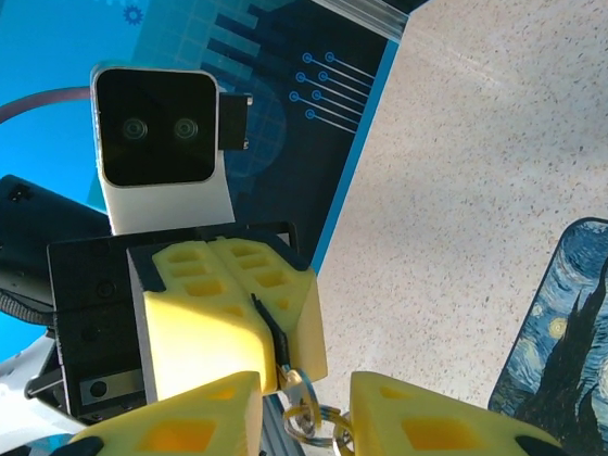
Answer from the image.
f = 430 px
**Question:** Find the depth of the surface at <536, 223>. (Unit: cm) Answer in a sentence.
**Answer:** The surface at <536, 223> is at a depth of 35 cm.

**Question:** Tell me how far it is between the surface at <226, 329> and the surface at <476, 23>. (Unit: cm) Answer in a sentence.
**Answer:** Measured in 3D, the distance from the surface at <226, 329> to the surface at <476, 23> is 56 cm.

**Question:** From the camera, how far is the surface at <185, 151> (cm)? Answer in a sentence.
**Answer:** The distance between the lens and the surface at <185, 151> is 16 cm.

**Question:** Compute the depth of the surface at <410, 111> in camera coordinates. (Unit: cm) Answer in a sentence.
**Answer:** The surface at <410, 111> has a depth from the camera of 62 cm.

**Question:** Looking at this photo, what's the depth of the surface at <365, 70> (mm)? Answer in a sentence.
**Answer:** From the lens, the surface at <365, 70> is about 806 mm away.

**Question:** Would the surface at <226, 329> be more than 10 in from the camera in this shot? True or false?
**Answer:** false

